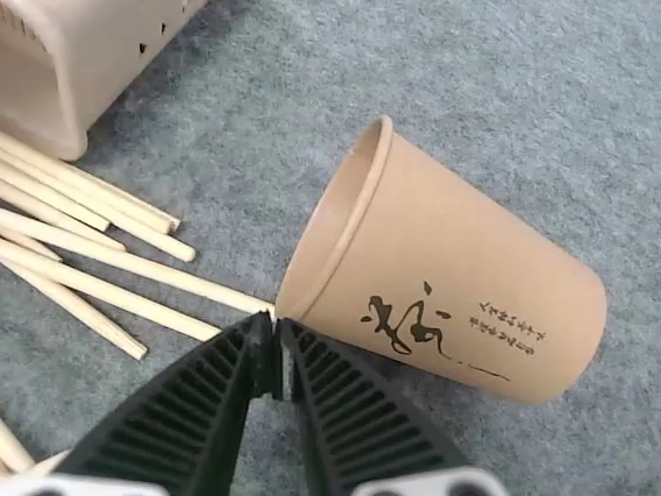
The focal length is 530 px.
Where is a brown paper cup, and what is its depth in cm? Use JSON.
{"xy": [412, 268], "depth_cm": 12.6}
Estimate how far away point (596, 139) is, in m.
0.214
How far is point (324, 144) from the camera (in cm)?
18.8
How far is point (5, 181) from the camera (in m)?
0.159
